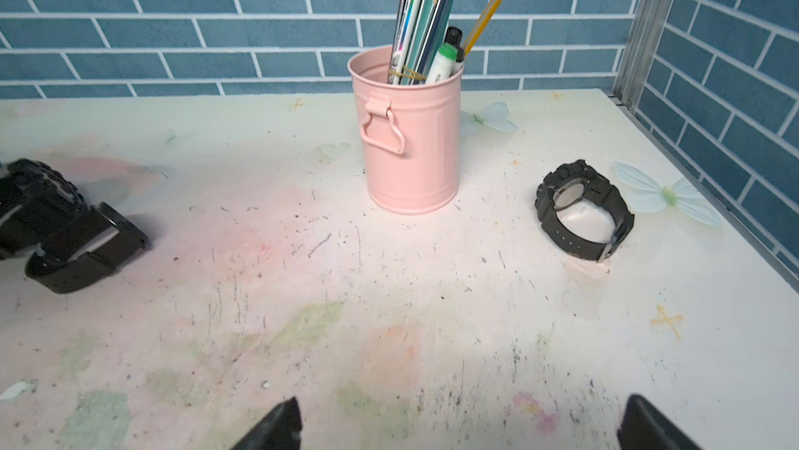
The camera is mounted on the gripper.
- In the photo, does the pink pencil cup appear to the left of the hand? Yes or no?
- yes
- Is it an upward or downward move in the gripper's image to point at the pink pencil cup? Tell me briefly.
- Direction: up.
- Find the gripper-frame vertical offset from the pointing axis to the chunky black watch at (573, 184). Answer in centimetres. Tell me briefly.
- Shift 3.6 cm down.
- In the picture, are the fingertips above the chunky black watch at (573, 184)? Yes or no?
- No.
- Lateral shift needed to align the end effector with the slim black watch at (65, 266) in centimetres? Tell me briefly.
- 27.7 cm to the left, more or less.
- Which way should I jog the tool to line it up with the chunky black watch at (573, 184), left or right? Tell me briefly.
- The chunky black watch at (573, 184)? right.
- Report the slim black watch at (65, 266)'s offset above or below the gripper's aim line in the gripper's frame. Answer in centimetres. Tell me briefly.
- Go 5.7 cm down.
